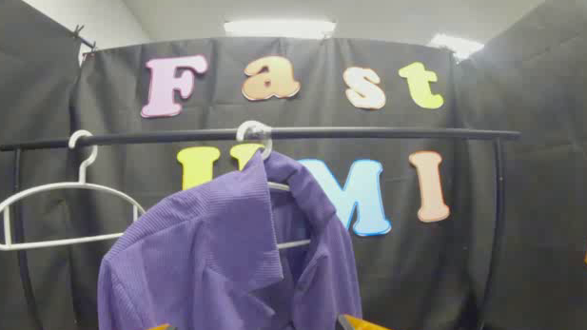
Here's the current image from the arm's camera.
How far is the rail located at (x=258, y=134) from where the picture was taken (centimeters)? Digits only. 44.0
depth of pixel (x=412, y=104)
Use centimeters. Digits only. 110.0
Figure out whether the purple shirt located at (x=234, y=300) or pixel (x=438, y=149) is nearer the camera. purple shirt located at (x=234, y=300)
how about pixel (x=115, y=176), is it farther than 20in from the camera yep
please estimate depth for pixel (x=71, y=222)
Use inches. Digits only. 36.1
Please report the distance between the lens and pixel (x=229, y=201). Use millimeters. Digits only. 344
